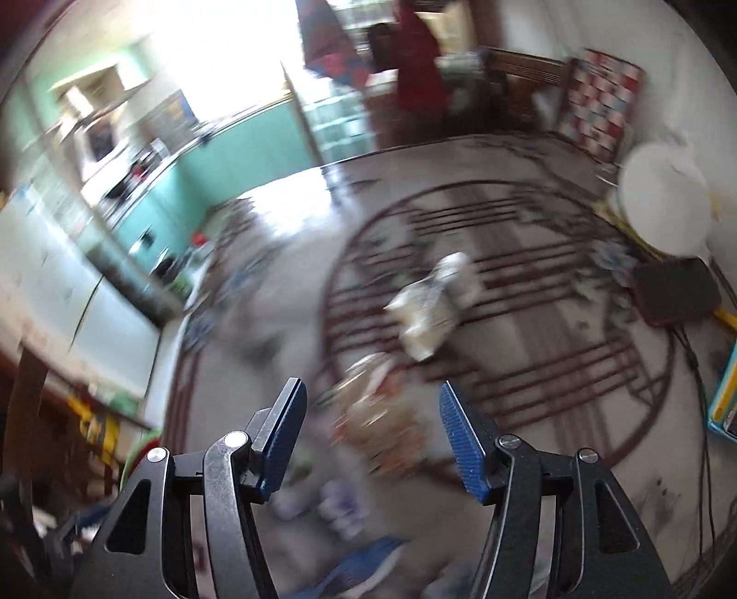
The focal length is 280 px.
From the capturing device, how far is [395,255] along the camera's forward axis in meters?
0.34

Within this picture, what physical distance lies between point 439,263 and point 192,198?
269.9cm

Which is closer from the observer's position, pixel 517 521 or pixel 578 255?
pixel 517 521

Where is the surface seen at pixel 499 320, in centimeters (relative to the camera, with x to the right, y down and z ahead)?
(12.4, 0.9, 25.3)

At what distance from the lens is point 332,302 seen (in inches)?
12.50

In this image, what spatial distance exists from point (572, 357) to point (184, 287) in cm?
207.8

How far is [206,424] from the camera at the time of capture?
0.26 metres

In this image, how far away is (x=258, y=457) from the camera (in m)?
0.07

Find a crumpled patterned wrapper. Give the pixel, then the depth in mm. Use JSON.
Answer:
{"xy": [382, 428], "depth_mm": 174}

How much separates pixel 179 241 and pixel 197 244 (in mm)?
169

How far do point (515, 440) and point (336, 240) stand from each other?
0.35 m

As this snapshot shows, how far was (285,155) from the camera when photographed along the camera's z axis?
7.158 ft

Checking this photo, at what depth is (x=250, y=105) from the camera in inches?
79.81

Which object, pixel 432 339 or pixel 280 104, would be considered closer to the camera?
pixel 432 339

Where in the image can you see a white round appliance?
[663, 202]

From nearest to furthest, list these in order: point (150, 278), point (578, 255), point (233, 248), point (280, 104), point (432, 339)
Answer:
point (432, 339) → point (578, 255) → point (233, 248) → point (150, 278) → point (280, 104)

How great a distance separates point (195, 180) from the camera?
212.7 centimetres

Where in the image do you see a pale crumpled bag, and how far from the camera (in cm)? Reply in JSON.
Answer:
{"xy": [433, 303], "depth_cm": 23.0}

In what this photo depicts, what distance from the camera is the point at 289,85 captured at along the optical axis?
0.74 metres

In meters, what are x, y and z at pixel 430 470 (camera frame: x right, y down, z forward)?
(0.048, 0.124, 0.193)
